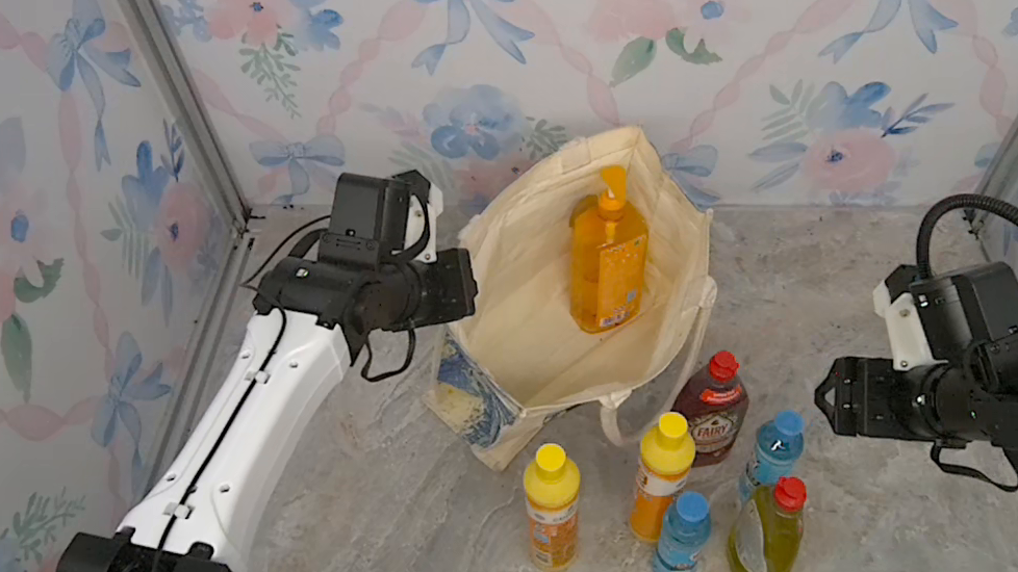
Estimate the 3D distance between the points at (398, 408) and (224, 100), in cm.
51.4
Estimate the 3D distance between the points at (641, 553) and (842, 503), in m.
0.25
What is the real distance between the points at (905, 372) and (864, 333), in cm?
47.3
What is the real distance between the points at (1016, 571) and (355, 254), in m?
0.80
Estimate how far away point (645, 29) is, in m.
1.04
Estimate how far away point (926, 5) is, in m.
1.01
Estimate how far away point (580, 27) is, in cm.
103.3
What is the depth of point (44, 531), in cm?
81.0
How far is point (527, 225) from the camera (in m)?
0.93
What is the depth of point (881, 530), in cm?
91.3
